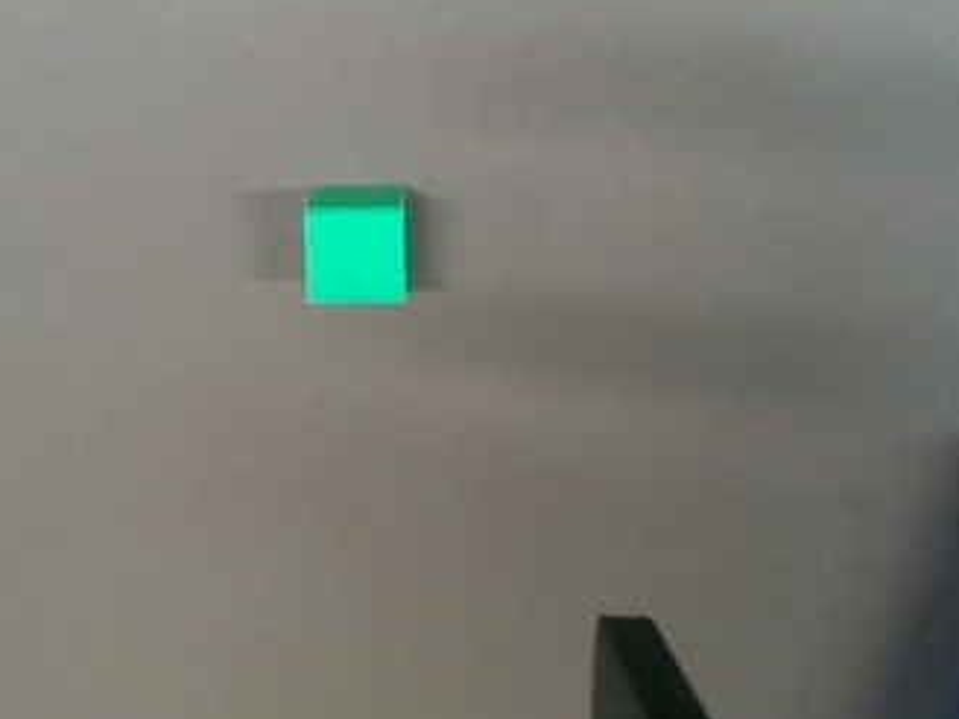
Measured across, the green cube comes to 3.4 cm.
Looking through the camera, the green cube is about 38.6 cm away.
